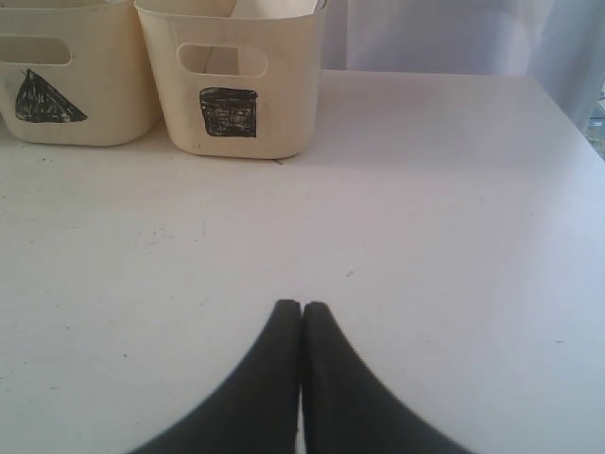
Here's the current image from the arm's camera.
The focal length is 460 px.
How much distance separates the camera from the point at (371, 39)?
It's about 28.8 inches away.

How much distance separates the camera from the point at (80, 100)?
It's about 18.4 inches away.

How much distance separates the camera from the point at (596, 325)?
It's about 11.9 inches away.

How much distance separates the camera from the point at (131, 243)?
It's about 15.0 inches away.

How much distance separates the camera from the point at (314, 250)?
It's about 14.5 inches away.

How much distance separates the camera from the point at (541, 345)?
It's about 11.4 inches away.

